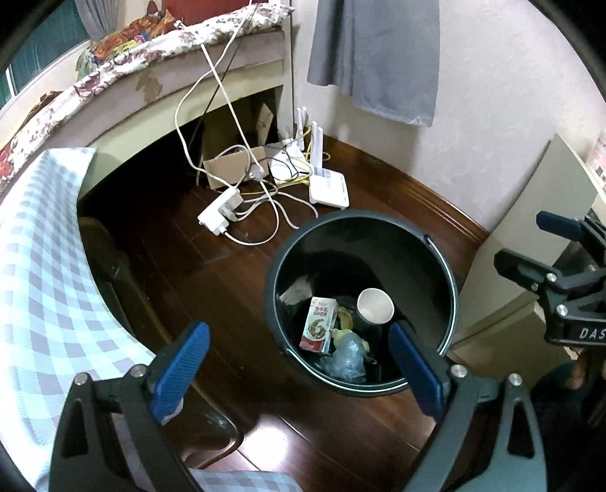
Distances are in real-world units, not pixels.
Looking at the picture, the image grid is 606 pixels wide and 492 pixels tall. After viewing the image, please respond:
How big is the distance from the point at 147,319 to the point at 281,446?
0.376m

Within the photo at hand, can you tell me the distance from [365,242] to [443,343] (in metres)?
0.196

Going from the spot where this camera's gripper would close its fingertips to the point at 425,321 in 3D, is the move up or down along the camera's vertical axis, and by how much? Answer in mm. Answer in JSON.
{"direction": "down", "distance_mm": 62}

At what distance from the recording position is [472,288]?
0.429m

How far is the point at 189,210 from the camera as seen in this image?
2.144 ft

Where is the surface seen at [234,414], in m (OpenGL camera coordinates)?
(-0.125, -0.314, -0.379)

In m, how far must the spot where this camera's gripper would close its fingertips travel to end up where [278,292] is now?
0.150

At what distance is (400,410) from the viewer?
371 mm

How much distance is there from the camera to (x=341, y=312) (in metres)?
0.466

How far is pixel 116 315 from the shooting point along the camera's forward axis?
0.383 meters

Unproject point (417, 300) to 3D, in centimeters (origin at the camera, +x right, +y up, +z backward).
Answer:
(19.7, -6.8, -33.5)

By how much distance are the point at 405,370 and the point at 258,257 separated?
1.641 feet

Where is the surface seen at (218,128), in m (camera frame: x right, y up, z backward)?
(-0.280, 0.470, -0.710)

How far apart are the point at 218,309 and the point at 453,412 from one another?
0.507 meters

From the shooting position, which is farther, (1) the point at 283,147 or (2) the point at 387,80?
(1) the point at 283,147

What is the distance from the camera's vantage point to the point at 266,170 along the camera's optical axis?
689mm

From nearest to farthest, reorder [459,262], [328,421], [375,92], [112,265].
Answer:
[375,92], [328,421], [112,265], [459,262]

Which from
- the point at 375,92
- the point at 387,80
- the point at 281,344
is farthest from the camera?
the point at 375,92

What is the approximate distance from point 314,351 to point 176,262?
0.418 meters

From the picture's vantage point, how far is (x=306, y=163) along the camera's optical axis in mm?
715

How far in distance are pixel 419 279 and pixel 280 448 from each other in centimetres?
40.7

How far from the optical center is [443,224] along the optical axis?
595 millimetres

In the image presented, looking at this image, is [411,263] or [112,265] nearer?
[411,263]

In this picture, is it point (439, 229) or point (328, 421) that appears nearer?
point (328, 421)

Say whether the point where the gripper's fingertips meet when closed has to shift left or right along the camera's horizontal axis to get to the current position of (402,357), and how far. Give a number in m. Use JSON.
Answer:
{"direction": "right", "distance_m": 0.048}

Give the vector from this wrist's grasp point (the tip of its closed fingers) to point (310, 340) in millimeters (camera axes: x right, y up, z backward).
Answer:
(26, -122, -292)

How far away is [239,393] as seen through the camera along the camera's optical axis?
15.88 inches
